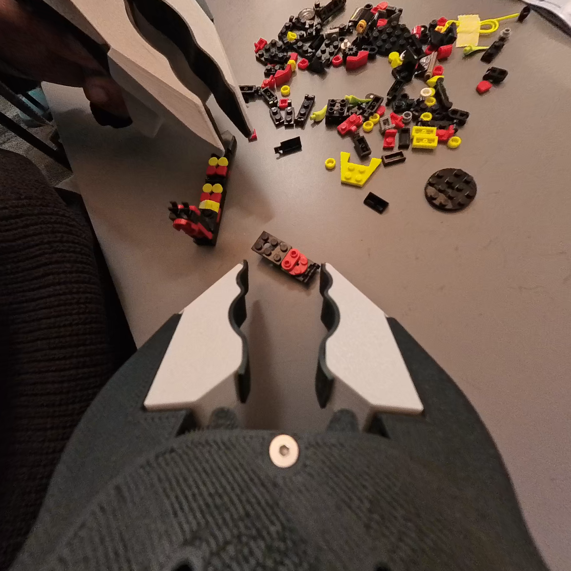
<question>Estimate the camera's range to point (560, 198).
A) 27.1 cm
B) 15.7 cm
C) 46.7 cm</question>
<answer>B</answer>
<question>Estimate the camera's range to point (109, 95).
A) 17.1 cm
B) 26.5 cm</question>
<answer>A</answer>
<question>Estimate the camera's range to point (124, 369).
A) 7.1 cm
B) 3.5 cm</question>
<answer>A</answer>
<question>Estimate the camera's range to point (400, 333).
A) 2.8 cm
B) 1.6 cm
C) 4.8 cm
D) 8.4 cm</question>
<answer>D</answer>
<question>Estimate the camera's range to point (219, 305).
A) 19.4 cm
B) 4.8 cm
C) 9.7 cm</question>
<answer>C</answer>
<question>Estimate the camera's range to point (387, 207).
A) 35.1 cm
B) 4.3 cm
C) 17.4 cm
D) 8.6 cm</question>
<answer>C</answer>
